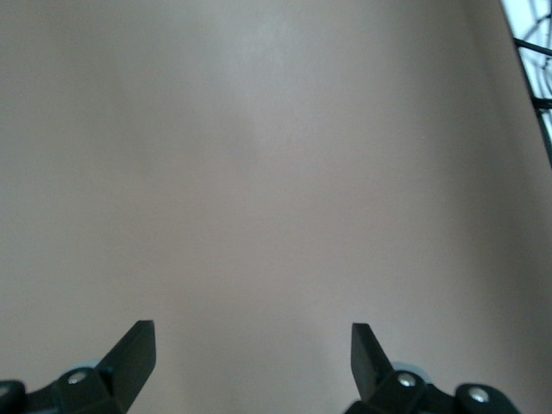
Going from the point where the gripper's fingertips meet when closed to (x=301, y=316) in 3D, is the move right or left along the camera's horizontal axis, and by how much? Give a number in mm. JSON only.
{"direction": "right", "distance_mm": 36}

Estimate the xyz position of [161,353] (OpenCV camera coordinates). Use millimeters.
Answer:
(-127, 158, 360)

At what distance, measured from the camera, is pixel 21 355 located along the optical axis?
1.180ft

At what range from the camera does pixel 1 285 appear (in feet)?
1.175

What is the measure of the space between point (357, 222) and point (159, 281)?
22.2cm

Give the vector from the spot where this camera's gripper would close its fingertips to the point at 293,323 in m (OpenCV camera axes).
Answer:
(0.028, 0.065, 0.196)

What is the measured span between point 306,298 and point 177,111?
0.244 meters

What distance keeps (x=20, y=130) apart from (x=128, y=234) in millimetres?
160

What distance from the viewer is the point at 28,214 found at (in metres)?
0.357

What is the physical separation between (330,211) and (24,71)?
0.360 m

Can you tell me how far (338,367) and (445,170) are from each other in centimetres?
24.3

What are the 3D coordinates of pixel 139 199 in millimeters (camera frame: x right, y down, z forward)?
(-149, -9, 357)

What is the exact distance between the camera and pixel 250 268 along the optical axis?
0.359 meters

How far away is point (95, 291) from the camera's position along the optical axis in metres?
0.359

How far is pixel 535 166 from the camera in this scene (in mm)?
355

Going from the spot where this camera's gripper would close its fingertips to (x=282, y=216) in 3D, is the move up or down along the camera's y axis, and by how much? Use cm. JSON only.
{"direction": "up", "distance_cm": 5.2}

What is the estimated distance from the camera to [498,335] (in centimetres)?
36.0

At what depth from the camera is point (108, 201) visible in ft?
1.171

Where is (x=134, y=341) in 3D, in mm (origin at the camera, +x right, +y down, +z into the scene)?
(-56, 52, 129)

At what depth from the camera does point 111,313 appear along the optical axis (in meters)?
0.359

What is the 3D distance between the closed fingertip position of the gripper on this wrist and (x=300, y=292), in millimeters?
201

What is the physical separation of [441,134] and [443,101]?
0.118 ft
